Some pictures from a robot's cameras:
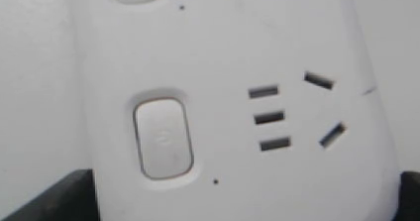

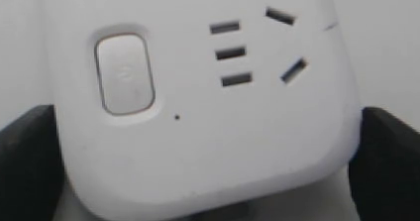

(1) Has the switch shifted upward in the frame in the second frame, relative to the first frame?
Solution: Yes
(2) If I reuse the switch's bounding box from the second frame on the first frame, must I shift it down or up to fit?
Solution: Down
